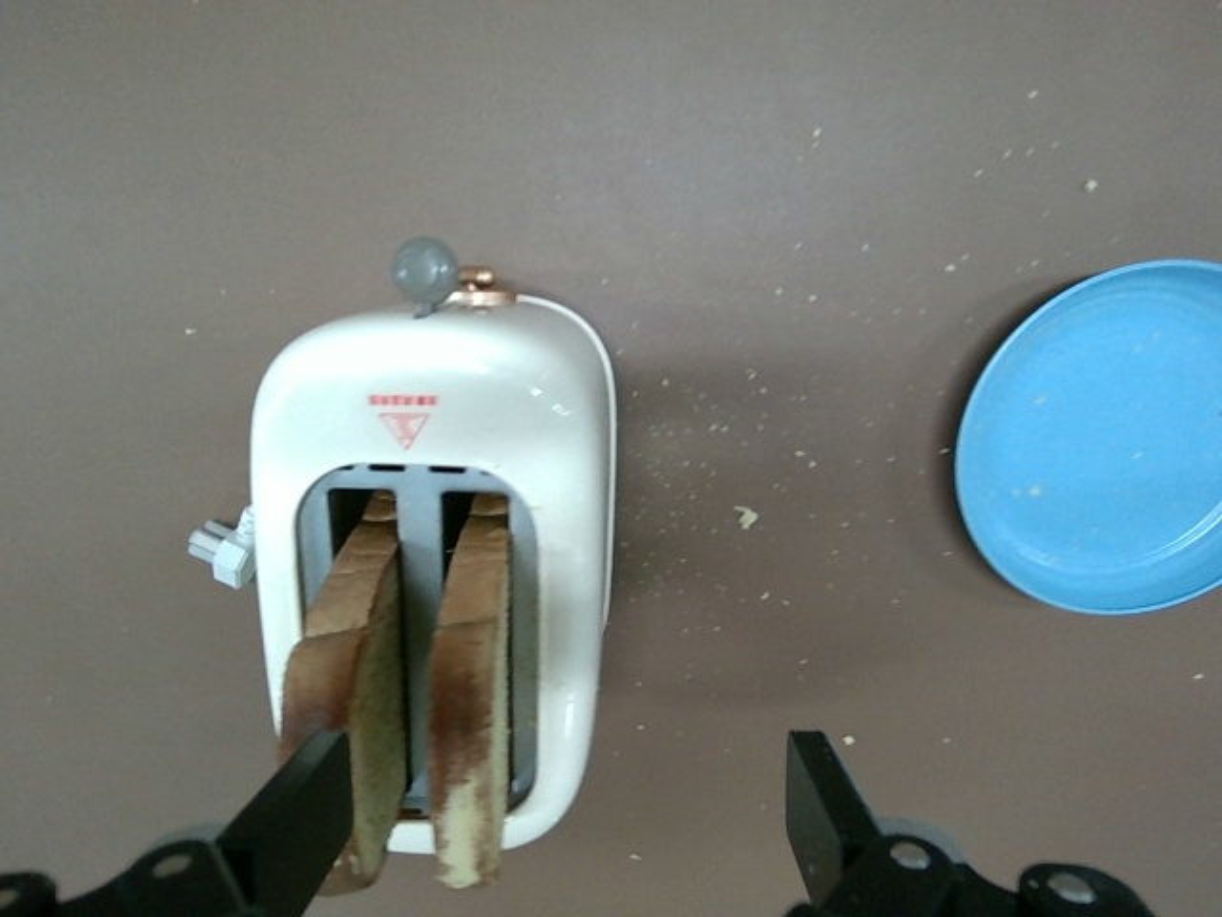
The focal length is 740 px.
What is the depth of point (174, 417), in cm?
41.7
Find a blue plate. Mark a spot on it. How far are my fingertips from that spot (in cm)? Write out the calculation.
Where the fingertips would meet: at (571, 746), depth ≈ 16.4 cm
Blue plate: at (1089, 457), depth ≈ 41.8 cm
Forward = object depth - fingertip depth = 41.8 - 16.4 = 25.4 cm
Right of the fingertips ≈ 27.9 cm
Down from the fingertips ≈ -6.7 cm
Total distance = √(forward² + right² + down²) = √(25.4² + 27.9² + (-6.7)²) = 38.3 cm
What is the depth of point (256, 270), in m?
0.397
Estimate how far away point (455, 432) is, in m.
0.255
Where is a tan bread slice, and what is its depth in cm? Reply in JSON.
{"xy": [468, 663], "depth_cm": 21.1}
